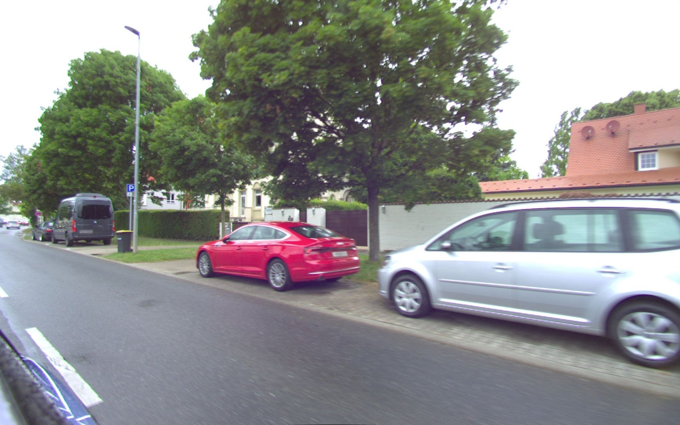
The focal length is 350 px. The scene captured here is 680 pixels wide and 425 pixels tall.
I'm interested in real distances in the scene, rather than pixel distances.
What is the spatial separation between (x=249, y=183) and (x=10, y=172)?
54.1 meters

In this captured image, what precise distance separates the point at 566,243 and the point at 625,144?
2695 centimetres

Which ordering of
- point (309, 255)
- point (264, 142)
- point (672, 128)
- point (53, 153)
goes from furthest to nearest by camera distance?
point (672, 128) > point (53, 153) > point (264, 142) > point (309, 255)

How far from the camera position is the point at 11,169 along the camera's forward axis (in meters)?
50.9

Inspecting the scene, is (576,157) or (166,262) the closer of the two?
(166,262)

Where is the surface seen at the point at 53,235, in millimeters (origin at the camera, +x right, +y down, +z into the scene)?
(-16727, 1411, 21021)

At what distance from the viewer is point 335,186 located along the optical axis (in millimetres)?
9746

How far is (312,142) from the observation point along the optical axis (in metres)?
8.40

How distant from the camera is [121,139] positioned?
67.3ft

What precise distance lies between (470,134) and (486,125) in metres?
1.20

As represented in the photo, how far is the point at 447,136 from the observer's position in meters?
9.91

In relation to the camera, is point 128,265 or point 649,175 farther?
point 649,175

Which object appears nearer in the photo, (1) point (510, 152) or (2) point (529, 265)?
(2) point (529, 265)

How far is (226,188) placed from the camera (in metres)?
14.6

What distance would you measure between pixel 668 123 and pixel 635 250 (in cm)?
2804

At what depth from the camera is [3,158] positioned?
2003 inches

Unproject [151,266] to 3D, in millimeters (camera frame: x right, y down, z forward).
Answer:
(-5821, 1689, 11218)

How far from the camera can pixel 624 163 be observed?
2334cm

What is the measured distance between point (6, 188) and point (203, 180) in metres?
48.3

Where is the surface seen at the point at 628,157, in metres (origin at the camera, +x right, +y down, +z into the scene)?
(19.43, -3.50, 23.40)

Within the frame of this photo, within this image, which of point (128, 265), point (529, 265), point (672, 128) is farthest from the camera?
point (672, 128)

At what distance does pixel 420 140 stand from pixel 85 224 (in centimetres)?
1806

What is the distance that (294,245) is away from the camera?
682 cm
